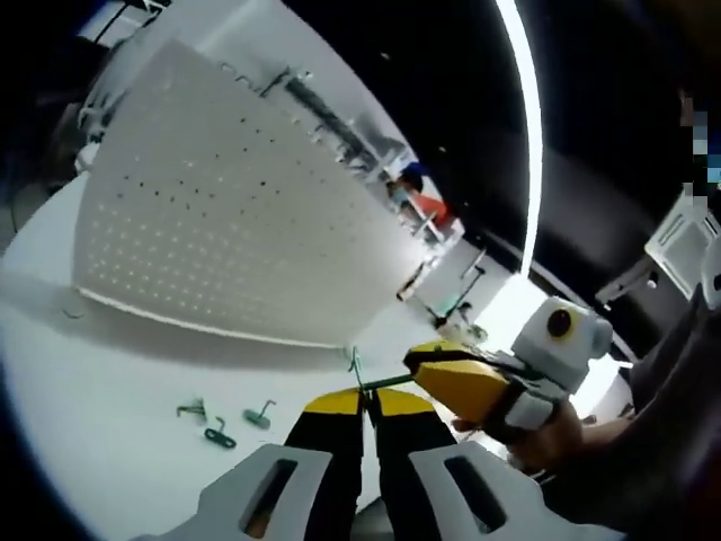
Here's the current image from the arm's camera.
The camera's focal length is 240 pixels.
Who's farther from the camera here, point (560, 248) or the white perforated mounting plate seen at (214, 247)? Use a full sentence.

For point (560, 248) versus the white perforated mounting plate seen at (214, 247), the deeper object is point (560, 248).

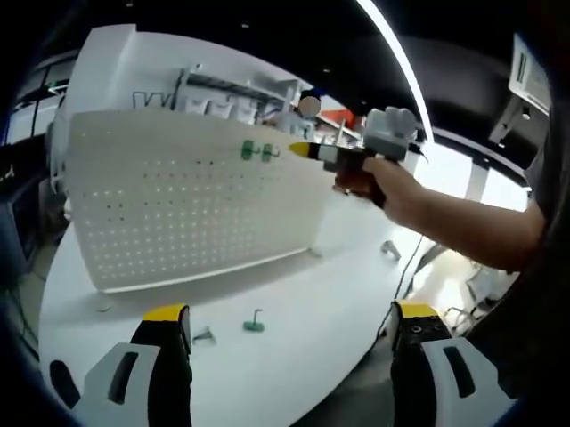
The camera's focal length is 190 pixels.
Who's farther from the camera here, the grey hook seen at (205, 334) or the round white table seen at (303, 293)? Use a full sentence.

For the grey hook seen at (205, 334) versus the round white table seen at (303, 293), the deeper object is the round white table.

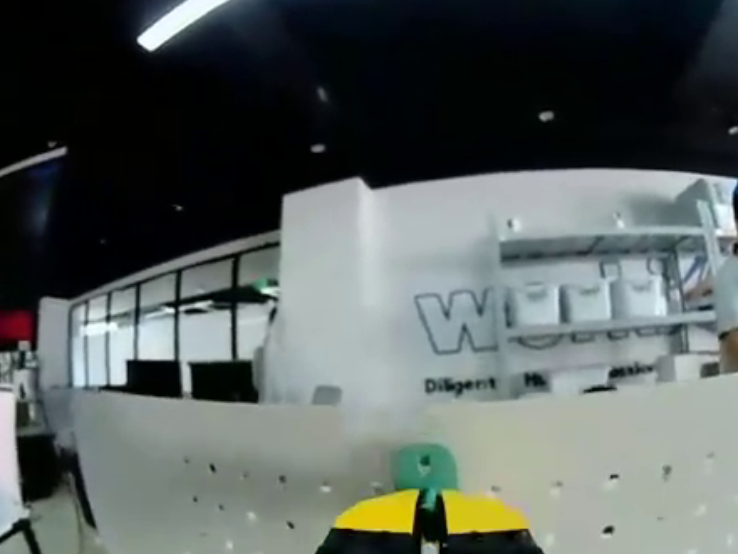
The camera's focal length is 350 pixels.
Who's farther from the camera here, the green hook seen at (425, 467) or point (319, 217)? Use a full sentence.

For the green hook seen at (425, 467) versus point (319, 217), the deeper object is point (319, 217).

